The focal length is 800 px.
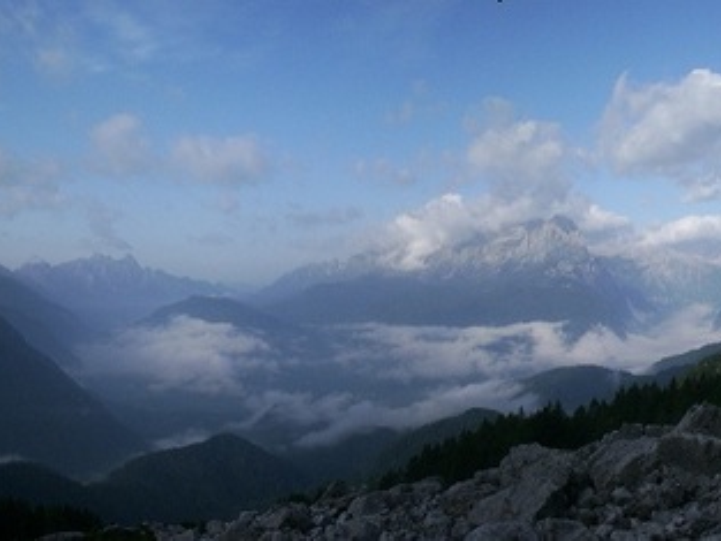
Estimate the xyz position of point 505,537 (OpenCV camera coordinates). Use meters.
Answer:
(5.01, 9.16, 27.00)

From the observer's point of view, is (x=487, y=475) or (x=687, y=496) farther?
(x=487, y=475)

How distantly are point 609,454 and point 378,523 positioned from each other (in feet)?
38.4

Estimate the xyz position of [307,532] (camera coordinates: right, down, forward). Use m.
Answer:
(-2.69, 13.80, 42.32)

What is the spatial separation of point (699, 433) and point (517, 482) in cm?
1011

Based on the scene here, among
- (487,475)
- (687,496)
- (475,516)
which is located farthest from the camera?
(487,475)

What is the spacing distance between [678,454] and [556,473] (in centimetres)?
572

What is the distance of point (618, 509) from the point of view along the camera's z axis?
30387 mm

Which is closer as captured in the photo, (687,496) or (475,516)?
(687,496)

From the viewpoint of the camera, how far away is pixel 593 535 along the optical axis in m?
26.3

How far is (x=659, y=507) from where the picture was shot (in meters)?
29.9

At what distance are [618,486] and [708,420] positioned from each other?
1200 centimetres

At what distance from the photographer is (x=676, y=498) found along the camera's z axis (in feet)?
98.4

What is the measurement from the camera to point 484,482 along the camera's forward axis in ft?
155

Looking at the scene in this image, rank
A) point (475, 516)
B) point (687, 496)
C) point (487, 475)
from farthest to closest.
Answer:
1. point (487, 475)
2. point (475, 516)
3. point (687, 496)

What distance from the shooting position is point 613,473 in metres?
35.2

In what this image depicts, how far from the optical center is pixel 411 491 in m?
49.6

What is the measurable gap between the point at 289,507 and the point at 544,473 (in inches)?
651

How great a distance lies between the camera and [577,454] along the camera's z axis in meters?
47.1

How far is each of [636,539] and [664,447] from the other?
11.1m

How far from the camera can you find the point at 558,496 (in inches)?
1349

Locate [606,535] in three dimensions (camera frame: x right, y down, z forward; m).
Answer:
(8.46, 9.08, 26.68)
